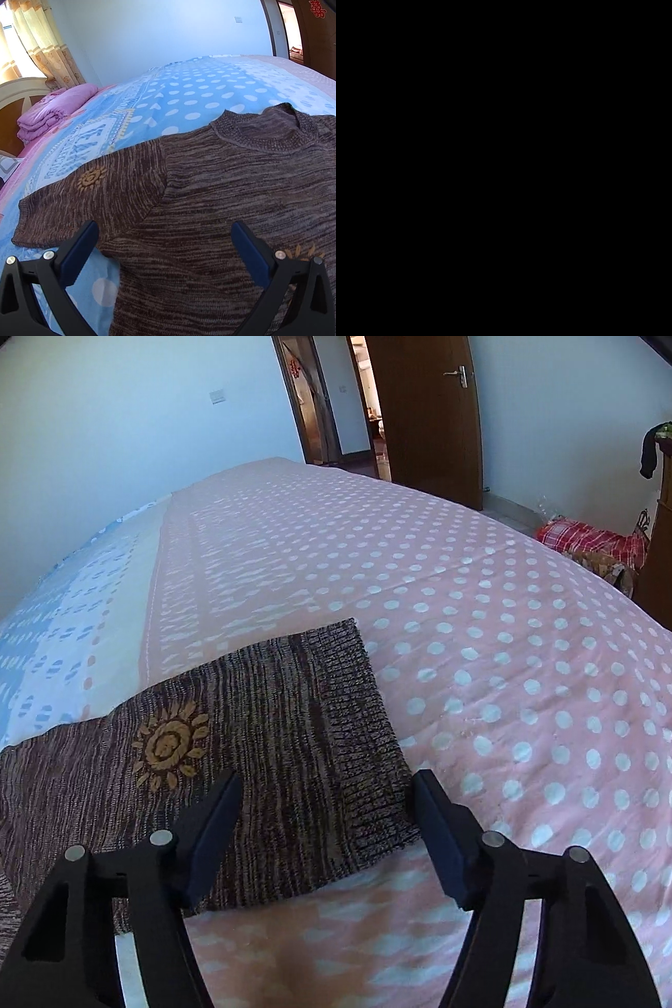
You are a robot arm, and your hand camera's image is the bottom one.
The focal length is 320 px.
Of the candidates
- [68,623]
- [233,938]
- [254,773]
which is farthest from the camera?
[68,623]

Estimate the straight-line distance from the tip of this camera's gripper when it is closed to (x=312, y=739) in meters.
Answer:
0.021

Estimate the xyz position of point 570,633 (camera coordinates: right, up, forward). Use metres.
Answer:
(0.145, 0.026, 0.157)

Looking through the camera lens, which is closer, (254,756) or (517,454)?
(254,756)

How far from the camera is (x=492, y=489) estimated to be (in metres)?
1.550

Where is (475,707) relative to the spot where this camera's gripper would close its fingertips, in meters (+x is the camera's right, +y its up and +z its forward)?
(0.068, 0.028, 0.011)

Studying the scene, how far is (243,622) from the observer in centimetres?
22.3

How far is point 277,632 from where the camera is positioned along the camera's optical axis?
20.6cm

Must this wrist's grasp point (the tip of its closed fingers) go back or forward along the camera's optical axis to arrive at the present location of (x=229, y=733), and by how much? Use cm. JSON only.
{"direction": "forward", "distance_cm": 2.5}

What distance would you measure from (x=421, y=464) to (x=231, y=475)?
1731mm

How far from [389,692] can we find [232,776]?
8.4 centimetres

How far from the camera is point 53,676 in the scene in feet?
0.802

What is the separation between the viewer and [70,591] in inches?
17.16

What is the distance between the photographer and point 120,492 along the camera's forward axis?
134.0cm

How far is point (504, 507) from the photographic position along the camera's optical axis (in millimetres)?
1538

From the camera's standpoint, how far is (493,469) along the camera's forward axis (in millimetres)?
1446

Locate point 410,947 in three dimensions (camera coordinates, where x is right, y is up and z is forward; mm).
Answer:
(28, -95, 77)

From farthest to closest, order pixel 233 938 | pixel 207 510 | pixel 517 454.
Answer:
pixel 517 454
pixel 207 510
pixel 233 938

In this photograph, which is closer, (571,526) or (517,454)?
(571,526)

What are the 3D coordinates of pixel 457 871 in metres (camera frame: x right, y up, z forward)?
(0.031, -0.049, 0.064)

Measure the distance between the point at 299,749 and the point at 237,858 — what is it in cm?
5.5

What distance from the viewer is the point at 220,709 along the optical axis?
16.4 cm

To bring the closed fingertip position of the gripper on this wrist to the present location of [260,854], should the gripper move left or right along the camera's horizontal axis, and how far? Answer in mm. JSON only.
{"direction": "left", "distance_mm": 27}

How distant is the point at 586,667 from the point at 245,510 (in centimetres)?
48.4

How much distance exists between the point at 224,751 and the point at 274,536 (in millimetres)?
266

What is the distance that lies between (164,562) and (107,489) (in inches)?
68.18

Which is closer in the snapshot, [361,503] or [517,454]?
[361,503]
